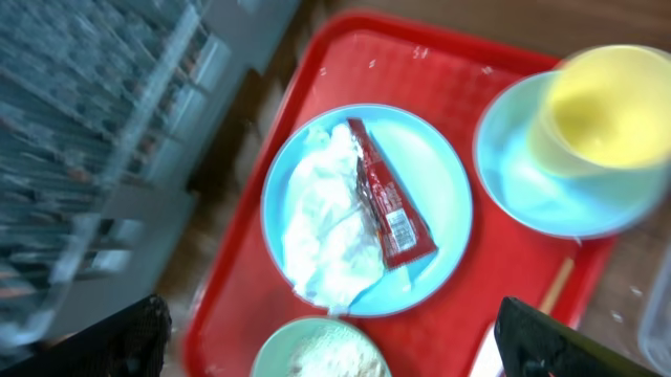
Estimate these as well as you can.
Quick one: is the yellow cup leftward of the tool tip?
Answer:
no
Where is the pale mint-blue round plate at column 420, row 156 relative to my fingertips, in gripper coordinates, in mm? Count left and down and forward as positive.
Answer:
(-79, 32, 222)
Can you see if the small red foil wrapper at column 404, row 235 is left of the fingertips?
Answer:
no
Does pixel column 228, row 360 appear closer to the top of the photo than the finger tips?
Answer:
no
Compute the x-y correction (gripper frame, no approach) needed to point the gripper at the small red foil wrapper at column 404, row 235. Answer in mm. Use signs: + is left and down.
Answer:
(-60, 87)
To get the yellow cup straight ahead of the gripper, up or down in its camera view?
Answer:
up
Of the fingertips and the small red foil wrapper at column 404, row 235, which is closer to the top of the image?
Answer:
the small red foil wrapper at column 404, row 235
